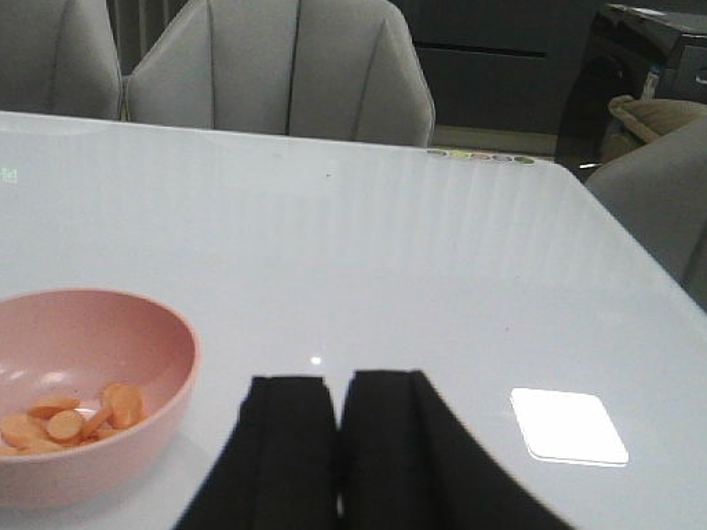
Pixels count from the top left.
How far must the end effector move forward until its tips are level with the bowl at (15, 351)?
21.6 cm
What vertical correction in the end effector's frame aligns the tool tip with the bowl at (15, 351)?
down: 11.0 cm
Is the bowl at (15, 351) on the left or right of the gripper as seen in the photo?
left
